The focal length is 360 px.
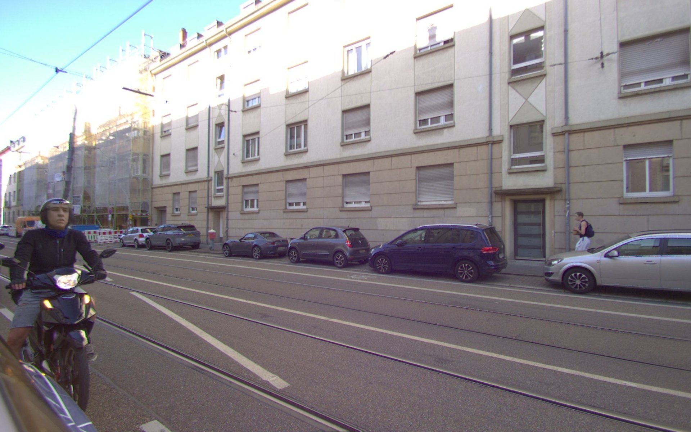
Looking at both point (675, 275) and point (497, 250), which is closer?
point (675, 275)

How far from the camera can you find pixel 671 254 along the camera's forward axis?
304 inches

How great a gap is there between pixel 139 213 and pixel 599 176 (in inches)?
1340

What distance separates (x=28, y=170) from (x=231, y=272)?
58082mm

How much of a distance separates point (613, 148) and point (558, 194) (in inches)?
80.4

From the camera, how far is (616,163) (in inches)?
447

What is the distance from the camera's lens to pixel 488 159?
13792mm

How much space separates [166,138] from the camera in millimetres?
29847

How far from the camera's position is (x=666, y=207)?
34.9 feet

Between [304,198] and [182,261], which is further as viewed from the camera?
[304,198]

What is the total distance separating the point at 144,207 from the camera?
30512 mm

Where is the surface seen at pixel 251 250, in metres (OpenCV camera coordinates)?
(-4.07, 1.58, 16.54)

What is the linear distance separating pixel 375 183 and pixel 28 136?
60.5m

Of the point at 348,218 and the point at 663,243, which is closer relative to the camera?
the point at 663,243

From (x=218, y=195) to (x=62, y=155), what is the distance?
95.0 feet

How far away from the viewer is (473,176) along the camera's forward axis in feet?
46.4

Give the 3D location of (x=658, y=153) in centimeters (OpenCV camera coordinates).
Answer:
(968, -182, 1092)

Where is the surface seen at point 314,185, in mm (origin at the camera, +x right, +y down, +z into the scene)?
(-1364, -1511, 19337)

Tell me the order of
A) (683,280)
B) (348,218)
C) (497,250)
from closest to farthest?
(683,280), (497,250), (348,218)

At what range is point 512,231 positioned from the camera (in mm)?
13383

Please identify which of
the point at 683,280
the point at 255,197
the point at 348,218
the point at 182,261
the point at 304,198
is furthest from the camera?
the point at 255,197

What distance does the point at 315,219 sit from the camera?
19252mm

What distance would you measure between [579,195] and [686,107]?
3477 millimetres
